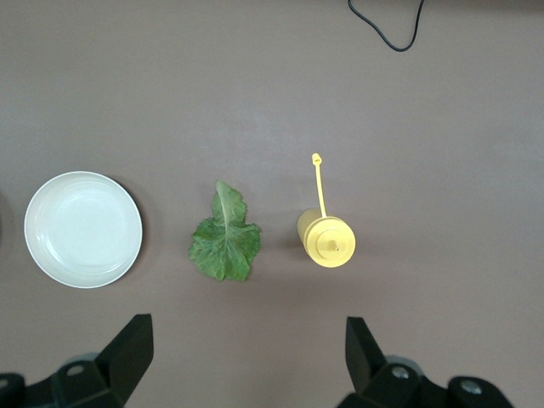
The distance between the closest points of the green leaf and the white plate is 3.1 inches.
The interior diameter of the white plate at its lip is 7.3 inches.
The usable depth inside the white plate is 0.7 inches.
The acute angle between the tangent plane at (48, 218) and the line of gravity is 71°.
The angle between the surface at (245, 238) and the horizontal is 21°.
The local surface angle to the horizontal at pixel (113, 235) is 1°.
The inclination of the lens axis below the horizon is 86°.
